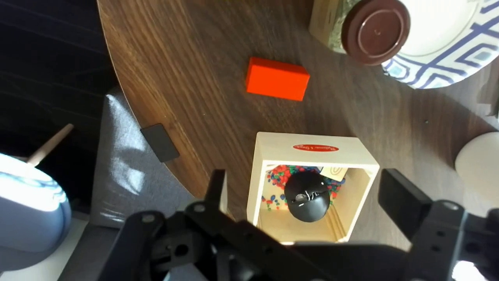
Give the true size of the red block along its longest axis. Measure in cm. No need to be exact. 6
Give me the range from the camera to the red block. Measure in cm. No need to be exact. 28
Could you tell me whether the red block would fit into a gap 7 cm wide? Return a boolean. True
